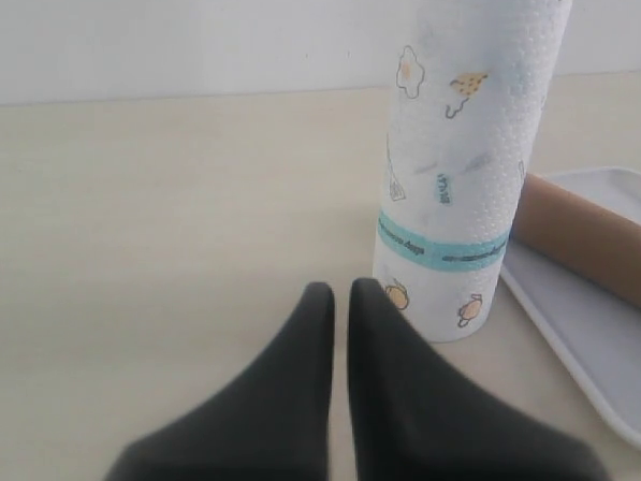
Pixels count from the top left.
the tray at (602, 365) L/R:
Right.
the empty cardboard tube at (602, 248) camera distance:
35.9 cm.
left/right shift for the paper towel roll at (472, 162):
6.5 cm right.
the paper towel roll at (472, 162) camera depth:
26.8 cm.
gripper-frame up/down to the tray at (602, 365):
13.5 cm down.
L/R offset to the empty cardboard tube at (602, 248):
17.4 cm right.
